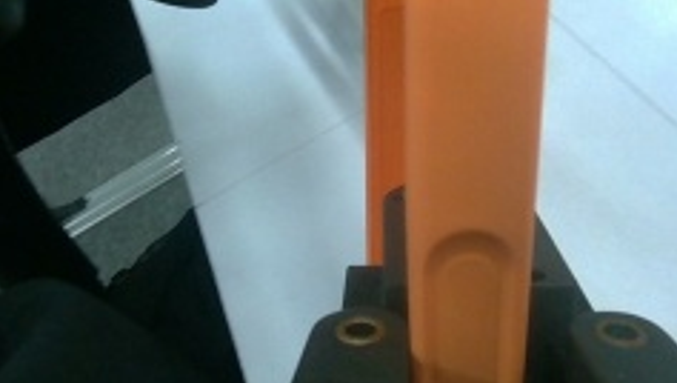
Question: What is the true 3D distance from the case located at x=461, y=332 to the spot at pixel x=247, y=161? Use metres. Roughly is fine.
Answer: 0.26 metres

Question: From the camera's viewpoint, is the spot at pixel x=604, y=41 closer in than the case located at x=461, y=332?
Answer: no

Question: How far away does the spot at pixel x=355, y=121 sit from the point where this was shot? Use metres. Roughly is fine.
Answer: 0.31 metres

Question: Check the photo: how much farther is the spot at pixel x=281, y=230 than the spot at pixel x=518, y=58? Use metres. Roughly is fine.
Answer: 0.23 metres

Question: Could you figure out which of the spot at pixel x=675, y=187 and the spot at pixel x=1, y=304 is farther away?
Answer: the spot at pixel x=1, y=304

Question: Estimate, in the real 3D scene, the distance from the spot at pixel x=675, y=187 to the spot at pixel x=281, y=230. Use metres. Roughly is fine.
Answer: 0.17 metres

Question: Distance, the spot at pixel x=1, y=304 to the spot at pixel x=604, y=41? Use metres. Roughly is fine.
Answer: 0.32 metres

